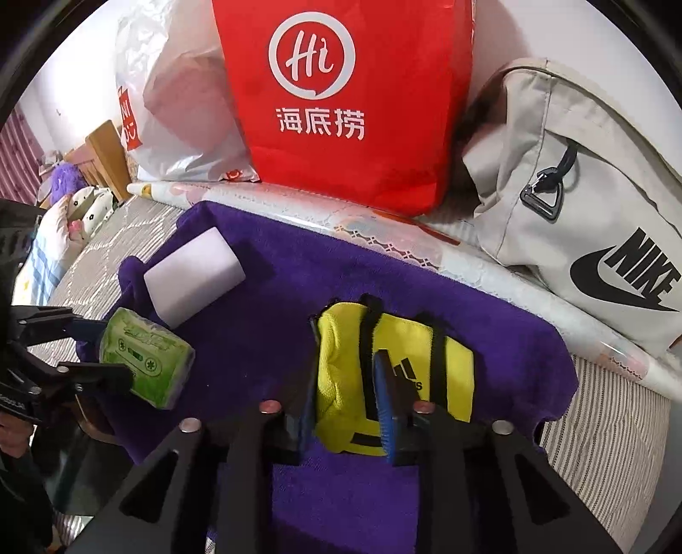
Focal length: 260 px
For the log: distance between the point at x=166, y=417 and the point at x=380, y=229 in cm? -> ~21.9 cm
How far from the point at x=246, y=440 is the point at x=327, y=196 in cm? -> About 23.9 cm, straight-line.
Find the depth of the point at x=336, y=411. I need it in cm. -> I'd estimate 9.1 cm.
